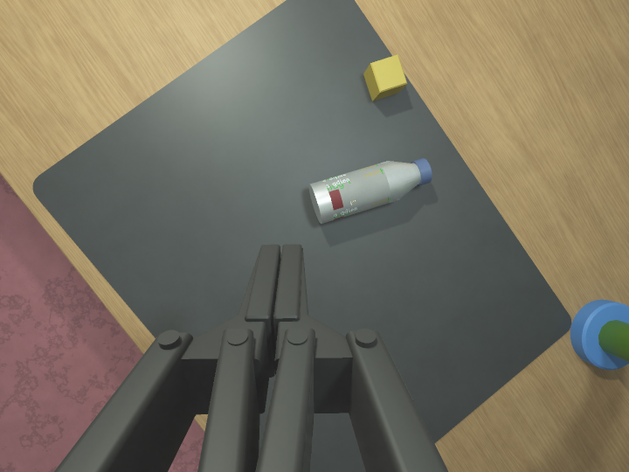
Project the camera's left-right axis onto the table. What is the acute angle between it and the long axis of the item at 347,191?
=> ~17°
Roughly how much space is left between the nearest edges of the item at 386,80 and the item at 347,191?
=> ~8 centimetres
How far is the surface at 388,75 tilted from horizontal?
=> ~0°
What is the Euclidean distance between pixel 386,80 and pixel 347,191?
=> ~14 centimetres
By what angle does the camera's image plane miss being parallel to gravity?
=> ~83°
